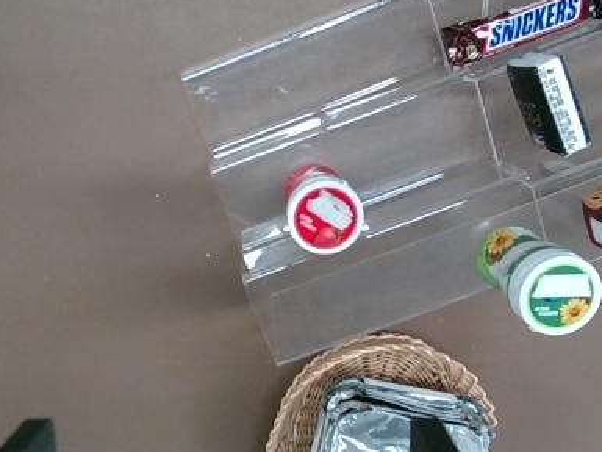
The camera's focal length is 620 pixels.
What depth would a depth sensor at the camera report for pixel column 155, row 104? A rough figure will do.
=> 56 centimetres
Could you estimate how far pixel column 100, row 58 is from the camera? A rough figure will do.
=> 55 centimetres
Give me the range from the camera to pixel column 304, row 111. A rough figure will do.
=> 57 centimetres
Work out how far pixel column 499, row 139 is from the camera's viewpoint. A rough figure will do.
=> 59 centimetres
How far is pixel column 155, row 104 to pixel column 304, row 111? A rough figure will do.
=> 14 centimetres
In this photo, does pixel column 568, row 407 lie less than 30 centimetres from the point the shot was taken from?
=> no
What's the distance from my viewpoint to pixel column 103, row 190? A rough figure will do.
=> 58 centimetres
